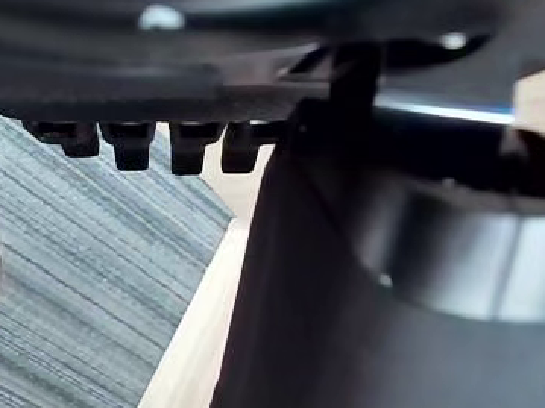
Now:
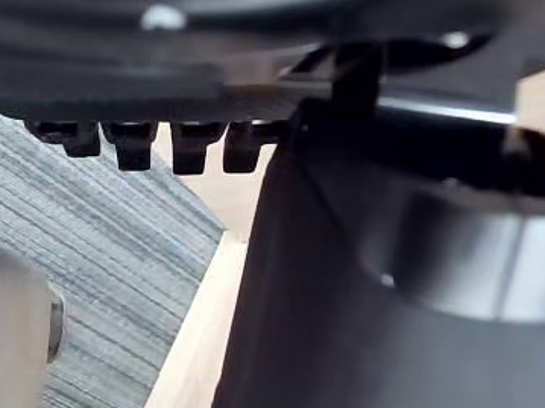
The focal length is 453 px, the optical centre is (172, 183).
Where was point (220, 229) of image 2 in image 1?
[229, 217]
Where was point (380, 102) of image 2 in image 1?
on the gripper
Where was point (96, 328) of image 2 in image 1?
[104, 306]
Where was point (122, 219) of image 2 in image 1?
[132, 202]
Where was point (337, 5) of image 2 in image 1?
on the gripper
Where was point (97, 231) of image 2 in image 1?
[108, 212]
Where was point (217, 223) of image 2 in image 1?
[226, 210]
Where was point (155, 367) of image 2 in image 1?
[160, 347]
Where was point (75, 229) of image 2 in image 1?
[86, 210]
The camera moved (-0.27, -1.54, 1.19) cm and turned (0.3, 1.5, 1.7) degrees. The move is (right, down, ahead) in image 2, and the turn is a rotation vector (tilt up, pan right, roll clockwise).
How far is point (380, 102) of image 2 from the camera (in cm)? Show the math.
Match in image 1: it moves with the camera, so can't triangulate
Estimated depth: about 6.0 cm
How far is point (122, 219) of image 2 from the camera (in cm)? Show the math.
Match in image 1: (132, 202)
Lens distortion: small
Corrected for the turn = (132, 202) rotated by (-0.3, -1.5, -1.7) degrees = (121, 206)
Parallax in y = 206 - 219 = -13 px
Pixels from centre = 206 - 183 = 23 px
Depth = (focal length * move down - pixels from centre * move ahead) / parallax = (453 * (-1.54) - 23 * 1.19) / (-13) = (-697.62 - 27.37) / (-13) = -724.99 / (-13) = 55.8 cm
